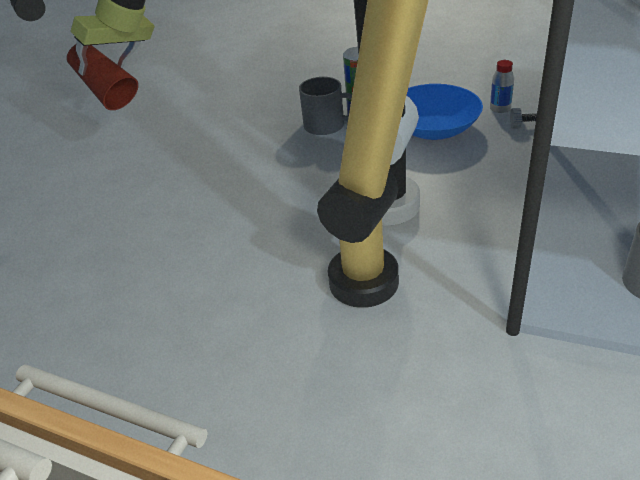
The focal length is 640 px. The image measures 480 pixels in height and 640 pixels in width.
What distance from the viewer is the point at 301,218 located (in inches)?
41.36

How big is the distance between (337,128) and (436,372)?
1.992 ft

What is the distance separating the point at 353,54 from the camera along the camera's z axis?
1199 mm

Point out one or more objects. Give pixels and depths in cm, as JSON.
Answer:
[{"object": "bottle", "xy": [502, 87], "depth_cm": 121.4}, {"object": "bowl", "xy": [443, 110], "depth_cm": 125.8}]

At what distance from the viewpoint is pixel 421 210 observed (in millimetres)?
1037

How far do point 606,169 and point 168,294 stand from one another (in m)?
0.74

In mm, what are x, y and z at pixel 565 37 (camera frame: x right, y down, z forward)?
(220, -181, 559)

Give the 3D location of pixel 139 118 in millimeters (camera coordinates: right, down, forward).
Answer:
(-378, -255, 1360)

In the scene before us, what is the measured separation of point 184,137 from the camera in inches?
50.53

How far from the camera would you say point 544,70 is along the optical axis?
1.925ft

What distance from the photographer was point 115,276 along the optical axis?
3.231ft

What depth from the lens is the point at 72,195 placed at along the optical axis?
3.813 ft

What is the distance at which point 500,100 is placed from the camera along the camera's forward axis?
4.042 feet

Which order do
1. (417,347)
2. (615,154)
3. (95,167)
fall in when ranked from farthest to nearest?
(95,167)
(615,154)
(417,347)

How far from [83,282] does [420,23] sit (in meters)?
0.64

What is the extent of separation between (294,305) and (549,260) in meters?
0.37

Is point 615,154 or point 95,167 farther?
point 95,167
